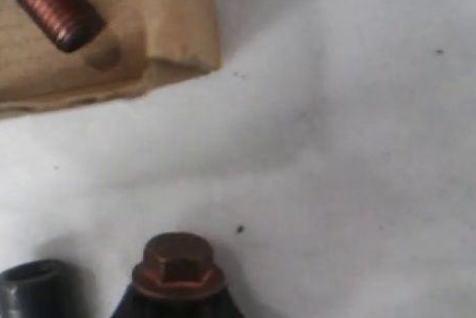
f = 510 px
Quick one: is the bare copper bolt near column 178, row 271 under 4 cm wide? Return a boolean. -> True
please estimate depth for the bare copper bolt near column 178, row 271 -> Around 10.7 cm.
